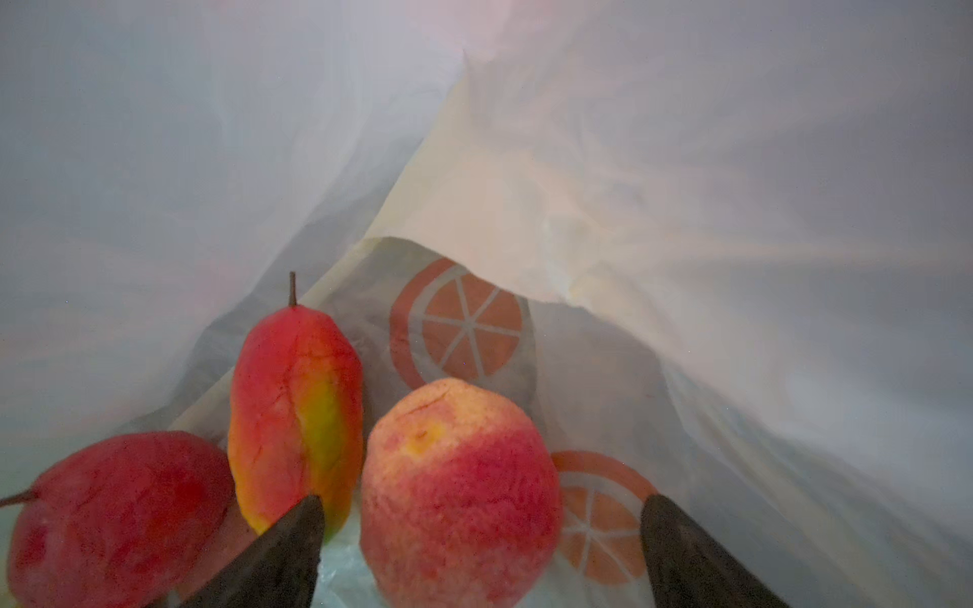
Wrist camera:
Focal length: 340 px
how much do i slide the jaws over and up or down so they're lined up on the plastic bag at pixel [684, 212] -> right: 8.7 cm and up: 5.8 cm
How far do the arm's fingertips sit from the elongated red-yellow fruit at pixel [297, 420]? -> around 6.7 cm
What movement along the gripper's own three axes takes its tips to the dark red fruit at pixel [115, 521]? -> left: 12.5 cm, down: 2.3 cm and forward: 1.0 cm
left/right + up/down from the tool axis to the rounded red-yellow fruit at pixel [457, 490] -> left: 0.7 cm and up: 0.7 cm
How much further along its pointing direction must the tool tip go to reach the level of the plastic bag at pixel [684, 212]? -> around 8.8 cm
